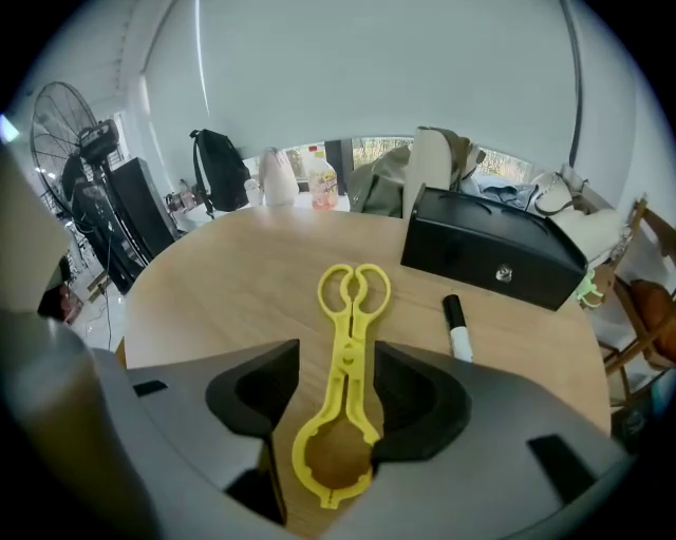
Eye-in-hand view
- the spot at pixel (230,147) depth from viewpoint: 63 centimetres
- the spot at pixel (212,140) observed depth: 54 centimetres
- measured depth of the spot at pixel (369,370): 12 centimetres
